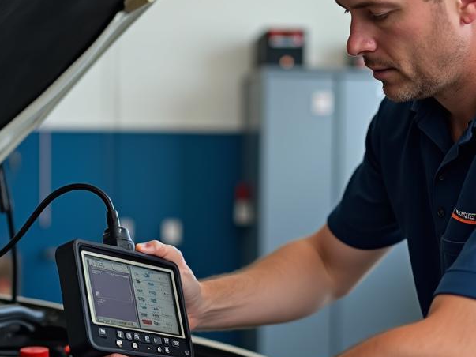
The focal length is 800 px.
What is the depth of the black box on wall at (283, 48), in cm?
433.6
